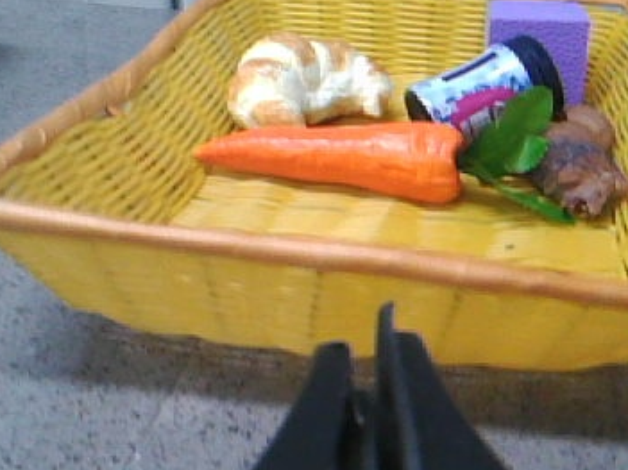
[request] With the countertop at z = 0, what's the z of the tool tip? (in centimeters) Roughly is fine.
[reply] 14 centimeters
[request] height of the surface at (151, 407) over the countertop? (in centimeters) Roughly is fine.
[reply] 0 centimeters
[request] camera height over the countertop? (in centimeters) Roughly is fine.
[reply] 22 centimeters
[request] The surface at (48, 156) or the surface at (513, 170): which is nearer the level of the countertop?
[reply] The surface at (513, 170)
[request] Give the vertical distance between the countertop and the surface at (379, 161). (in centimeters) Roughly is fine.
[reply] 3 centimeters
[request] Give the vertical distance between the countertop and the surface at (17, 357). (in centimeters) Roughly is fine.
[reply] 0 centimeters
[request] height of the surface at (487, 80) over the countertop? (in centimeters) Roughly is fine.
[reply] 6 centimeters
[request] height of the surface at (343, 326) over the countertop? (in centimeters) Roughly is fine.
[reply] 4 centimeters
